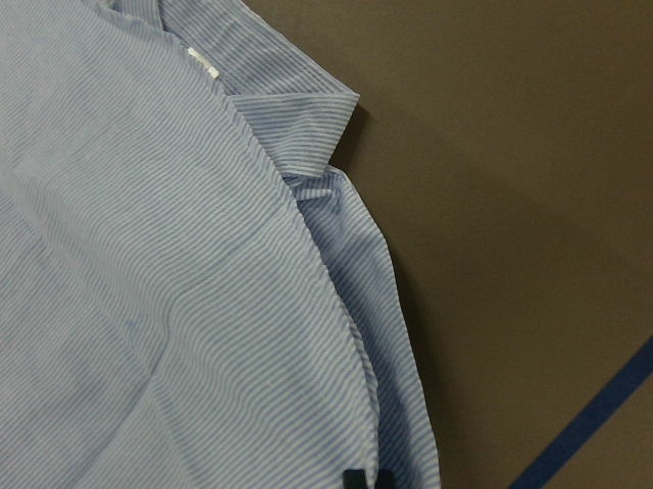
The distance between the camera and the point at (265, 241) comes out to two hundred twelve millimetres.
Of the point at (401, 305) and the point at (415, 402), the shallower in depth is the point at (415, 402).
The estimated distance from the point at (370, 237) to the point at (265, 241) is forty-eight millimetres.
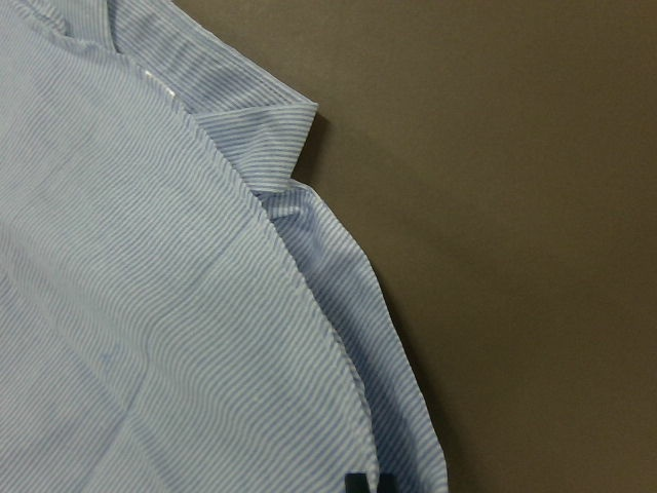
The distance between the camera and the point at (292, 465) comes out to one hundred seventy-five millimetres.
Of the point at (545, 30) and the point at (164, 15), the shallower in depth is the point at (545, 30).
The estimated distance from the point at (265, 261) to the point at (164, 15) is one hundred fifty-three millimetres.
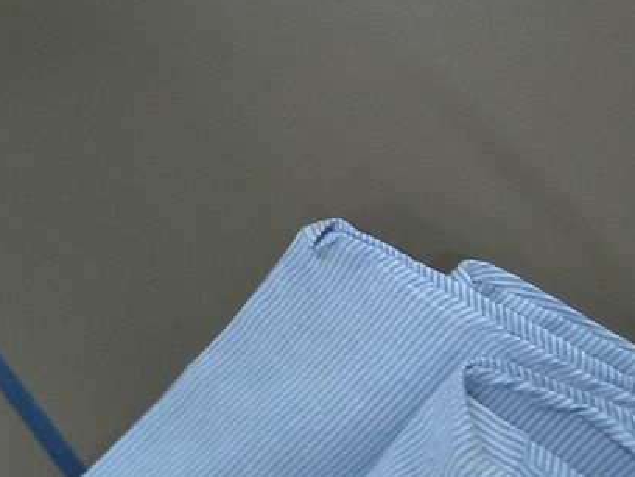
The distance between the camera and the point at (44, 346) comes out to three hundred eleven millimetres.
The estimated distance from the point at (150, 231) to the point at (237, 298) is forty-six millimetres.
